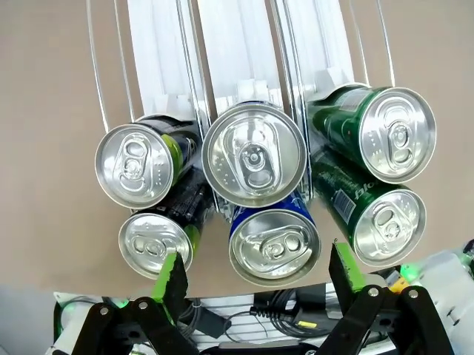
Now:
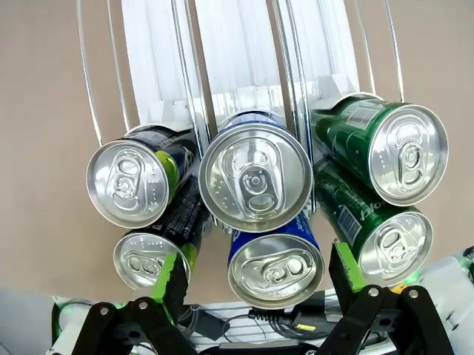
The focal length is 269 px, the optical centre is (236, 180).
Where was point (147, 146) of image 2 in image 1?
[154, 130]
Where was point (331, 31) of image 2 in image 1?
[326, 29]
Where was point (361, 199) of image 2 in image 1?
[356, 181]
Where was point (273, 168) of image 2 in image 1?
[270, 146]
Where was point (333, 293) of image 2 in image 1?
[333, 291]
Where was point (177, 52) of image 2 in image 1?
[180, 50]
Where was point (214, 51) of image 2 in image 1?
[215, 48]
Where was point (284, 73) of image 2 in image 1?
[281, 69]
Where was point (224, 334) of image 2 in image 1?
[226, 332]
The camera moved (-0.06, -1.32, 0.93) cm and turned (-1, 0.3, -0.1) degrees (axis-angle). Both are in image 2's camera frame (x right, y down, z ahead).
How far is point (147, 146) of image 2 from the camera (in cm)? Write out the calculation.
Same point in image 1: (154, 130)
Lens distortion: small
With the camera's turn undone = (154, 130) rotated by (1, -0.3, 0.1) degrees = (152, 125)
Disparity in y = 125 − 146 = -21 px
Pixels from centre = 125 − 180 = -55 px
Depth = (focal length × move down − pixels from centre × move ahead) ÷ disparity = (269 × (-1.32) − (-55) × 0.93) ÷ (-21) = (-355.08 − (-51.15)) ÷ (-21) = -303.93 ÷ (-21) = 14.5 cm
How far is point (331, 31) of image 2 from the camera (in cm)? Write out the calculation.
Same point in image 1: (326, 29)
Lens distortion: too large to triangulate
Estimated depth ≈ 21.2 cm
